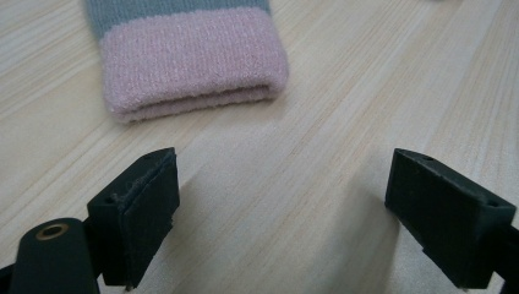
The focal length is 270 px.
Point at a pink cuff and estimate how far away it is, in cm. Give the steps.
Pixel: (190, 61)
Opposite edges: (104, 75), (282, 45)
Size in pixels = sqrt((282 - 104)^2 + (75 - 45)^2) = 181 px
Real size ≈ 7.8 cm
Distance = focal length * real size / size in pixels = 270 * 7.8 / 181 = 11.6 cm
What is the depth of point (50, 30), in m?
0.15
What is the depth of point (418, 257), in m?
0.09
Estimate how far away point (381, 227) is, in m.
0.10
